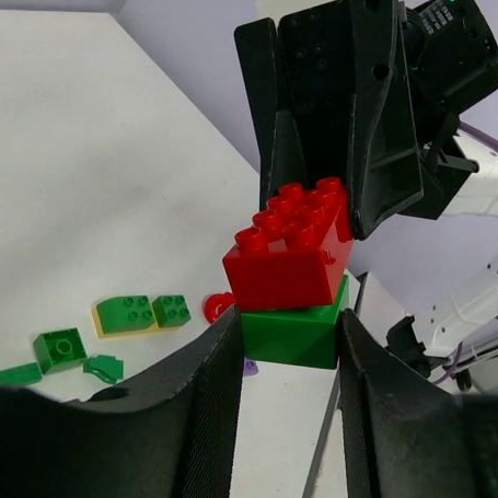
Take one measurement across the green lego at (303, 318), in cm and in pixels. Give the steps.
Physical span ≈ 2.9 cm
Opposite edges: (244, 312), (336, 322)
Span in the image = √((336 - 244)² + (322 - 312)²) = 93 px
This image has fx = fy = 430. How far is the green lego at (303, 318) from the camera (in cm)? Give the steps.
Distance from the camera = focal length · physical span / span in the image = 430 · 2.9 / 93 = 13.4 cm
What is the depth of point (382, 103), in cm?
18.4
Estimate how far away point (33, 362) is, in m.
0.36
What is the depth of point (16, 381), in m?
0.34
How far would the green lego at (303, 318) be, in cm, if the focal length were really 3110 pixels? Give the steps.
Distance from the camera = focal length · physical span / span in the image = 3110 · 2.9 / 93 = 97.0 cm
